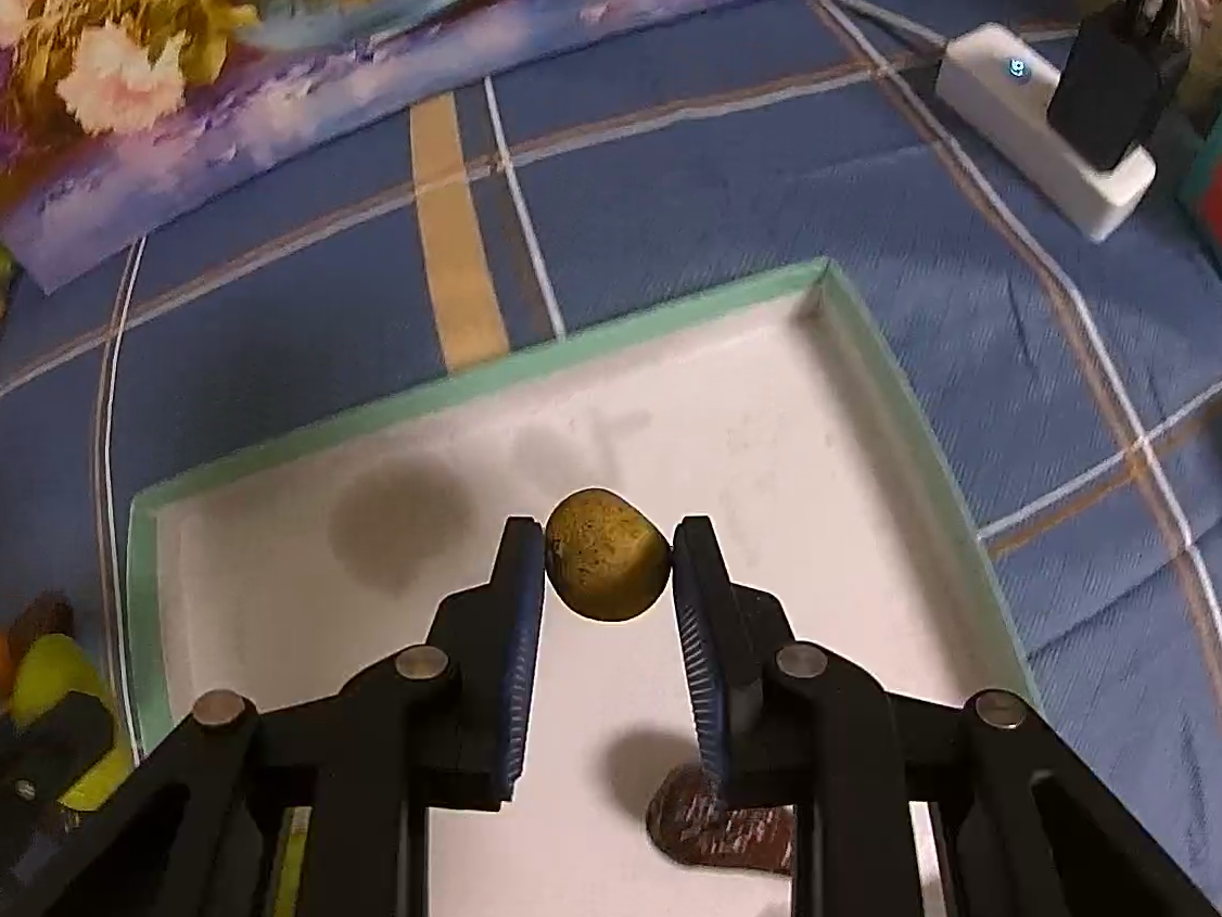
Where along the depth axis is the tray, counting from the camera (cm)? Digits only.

20.2

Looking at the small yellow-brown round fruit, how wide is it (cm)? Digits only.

2.6

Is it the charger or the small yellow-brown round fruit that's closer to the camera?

small yellow-brown round fruit

